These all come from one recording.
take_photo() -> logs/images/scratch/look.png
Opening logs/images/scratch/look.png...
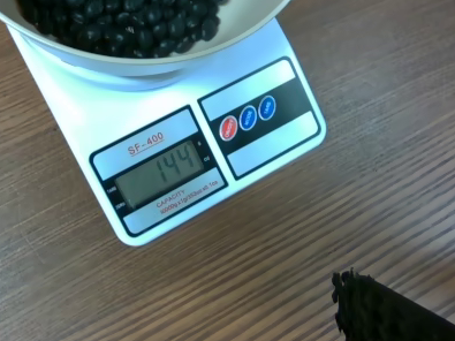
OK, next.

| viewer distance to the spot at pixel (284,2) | 156 millimeters. |
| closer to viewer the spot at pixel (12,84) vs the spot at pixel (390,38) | The spot at pixel (12,84). |
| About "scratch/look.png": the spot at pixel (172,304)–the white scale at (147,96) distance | 131 millimeters. |
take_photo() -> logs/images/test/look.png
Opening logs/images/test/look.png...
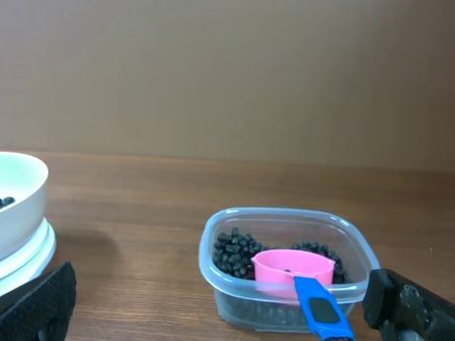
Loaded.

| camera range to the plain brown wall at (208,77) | 566 millimeters. |
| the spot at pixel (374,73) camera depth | 559 millimeters. |
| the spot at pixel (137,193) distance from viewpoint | 501 millimeters. |
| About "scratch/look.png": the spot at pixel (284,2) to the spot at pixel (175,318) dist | 191 millimeters. |
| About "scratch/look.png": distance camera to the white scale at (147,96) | 216 millimeters. |
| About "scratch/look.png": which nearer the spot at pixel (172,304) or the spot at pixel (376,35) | The spot at pixel (172,304). |
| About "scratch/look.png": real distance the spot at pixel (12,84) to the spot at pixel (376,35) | 259 millimeters. |
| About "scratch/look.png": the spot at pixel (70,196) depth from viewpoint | 222 millimeters. |
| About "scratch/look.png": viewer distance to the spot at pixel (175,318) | 238 millimeters. |
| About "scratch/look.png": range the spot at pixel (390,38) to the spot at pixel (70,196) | 257 millimeters. |
